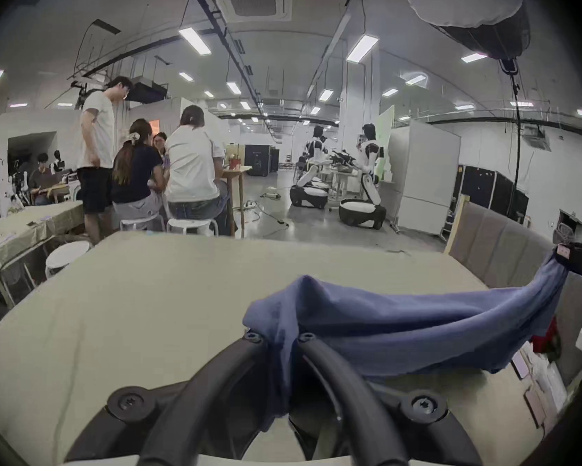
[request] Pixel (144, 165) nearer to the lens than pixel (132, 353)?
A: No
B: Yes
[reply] A
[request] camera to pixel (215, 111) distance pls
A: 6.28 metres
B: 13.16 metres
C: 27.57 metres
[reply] A
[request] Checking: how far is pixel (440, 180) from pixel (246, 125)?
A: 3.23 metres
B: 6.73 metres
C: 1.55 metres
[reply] B
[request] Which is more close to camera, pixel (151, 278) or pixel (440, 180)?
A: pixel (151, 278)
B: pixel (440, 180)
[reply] A
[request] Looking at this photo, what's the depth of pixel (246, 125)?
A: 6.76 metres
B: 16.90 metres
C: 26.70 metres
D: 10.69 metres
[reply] A
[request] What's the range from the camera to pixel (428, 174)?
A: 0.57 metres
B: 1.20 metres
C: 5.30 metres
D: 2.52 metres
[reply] D
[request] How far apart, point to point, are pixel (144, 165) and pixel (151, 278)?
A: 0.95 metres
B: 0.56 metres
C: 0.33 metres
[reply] A
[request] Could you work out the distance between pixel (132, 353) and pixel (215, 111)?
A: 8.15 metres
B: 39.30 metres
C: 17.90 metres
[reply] A
